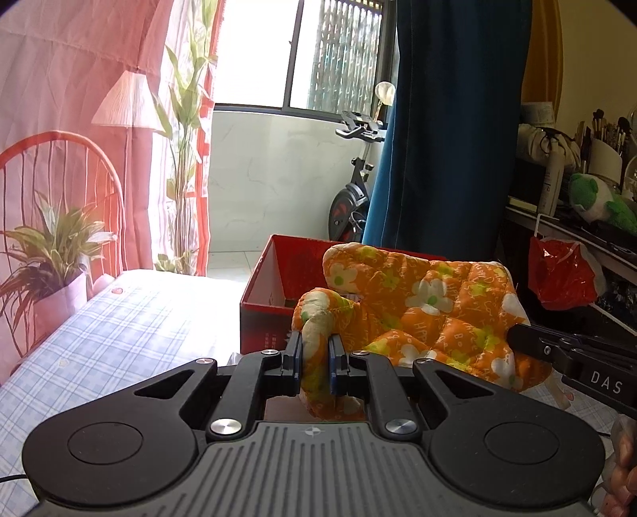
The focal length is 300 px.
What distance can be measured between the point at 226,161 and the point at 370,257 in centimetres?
190.9

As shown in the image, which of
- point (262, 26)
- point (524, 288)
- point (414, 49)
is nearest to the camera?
point (414, 49)

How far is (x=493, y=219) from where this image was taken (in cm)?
53.7

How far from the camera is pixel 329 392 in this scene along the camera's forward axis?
0.131 m

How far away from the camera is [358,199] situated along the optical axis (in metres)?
1.750

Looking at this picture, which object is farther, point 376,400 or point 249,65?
point 249,65

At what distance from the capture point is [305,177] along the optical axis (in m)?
2.090

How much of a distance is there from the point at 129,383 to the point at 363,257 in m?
0.316

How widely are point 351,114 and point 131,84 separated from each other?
1561 millimetres

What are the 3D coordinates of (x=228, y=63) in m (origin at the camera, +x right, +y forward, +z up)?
(-0.606, 1.684, 1.462)

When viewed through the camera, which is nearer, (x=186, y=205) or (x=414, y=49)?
(x=414, y=49)

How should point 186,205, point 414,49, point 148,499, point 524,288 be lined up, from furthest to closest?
point 186,205 > point 524,288 > point 414,49 > point 148,499

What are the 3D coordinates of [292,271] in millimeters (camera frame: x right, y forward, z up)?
(-36, 498, -3)

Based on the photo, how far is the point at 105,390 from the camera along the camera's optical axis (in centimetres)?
27.7

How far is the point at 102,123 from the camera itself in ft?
1.291

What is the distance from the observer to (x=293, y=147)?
1.981m

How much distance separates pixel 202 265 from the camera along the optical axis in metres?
1.071

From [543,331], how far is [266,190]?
203.9 centimetres

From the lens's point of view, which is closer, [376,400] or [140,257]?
[376,400]

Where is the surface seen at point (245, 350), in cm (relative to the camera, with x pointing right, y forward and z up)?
(-7.0, 29.4, -8.4)

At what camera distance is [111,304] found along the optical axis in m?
0.439

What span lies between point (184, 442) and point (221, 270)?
185.1 cm

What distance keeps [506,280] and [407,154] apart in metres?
0.391
